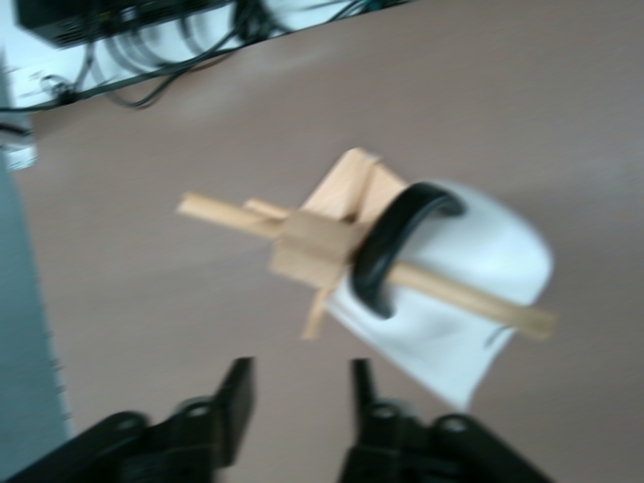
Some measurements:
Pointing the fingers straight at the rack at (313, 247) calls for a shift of 0.6 cm to the right and 6.4 cm up.
